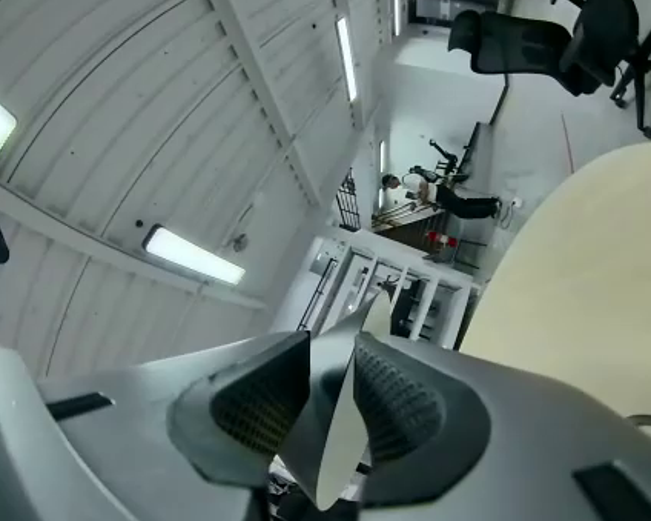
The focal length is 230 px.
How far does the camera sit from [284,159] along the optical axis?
2.91 m

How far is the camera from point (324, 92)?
3017 mm

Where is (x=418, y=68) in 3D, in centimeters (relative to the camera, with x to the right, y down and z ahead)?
(184.3, -369.8, 340.2)

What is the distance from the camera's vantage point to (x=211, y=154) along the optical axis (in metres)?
1.90

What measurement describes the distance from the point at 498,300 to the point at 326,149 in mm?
3807

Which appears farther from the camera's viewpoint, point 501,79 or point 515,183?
point 501,79

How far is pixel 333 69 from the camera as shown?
2.93 meters

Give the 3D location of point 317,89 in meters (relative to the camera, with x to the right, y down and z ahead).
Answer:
(-0.143, -2.449, 2.808)

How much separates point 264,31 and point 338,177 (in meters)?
2.83

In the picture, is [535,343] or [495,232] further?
[495,232]

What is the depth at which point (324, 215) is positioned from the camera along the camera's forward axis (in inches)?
156.84

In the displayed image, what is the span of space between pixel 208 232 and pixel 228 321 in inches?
58.41

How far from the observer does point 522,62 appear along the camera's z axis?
679mm

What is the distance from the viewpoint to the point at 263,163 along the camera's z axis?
259.0cm

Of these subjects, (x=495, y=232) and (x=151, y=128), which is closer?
(x=151, y=128)

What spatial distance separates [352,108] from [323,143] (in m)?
1.30

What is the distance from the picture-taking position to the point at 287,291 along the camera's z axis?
387.5 centimetres
